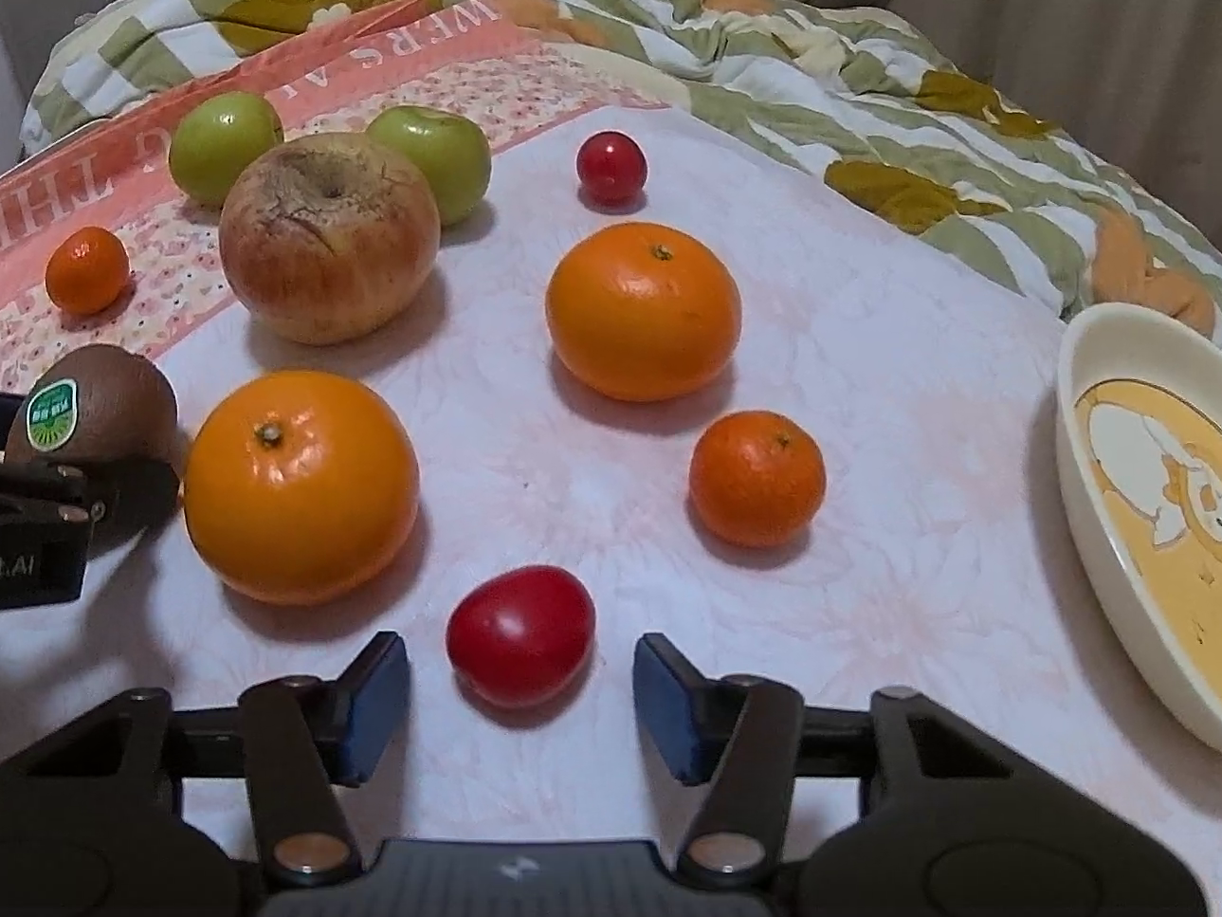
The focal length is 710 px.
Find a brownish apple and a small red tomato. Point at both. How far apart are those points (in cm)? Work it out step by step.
Brownish apple: at (331, 220), depth ≈ 19.0 cm
Small red tomato: at (520, 635), depth ≈ 14.8 cm
Gap across the image ≈ 12.1 cm
Depth gap = 19.0 - 14.8 = 4.2 cm
Total distance = sqrt(gap across the image^2 + depth gap^2) = sqrt(12.1^2 + 4.2^2) = 12.8 cm
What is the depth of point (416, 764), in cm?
15.2
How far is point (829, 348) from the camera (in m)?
0.229
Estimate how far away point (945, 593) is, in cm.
17.3
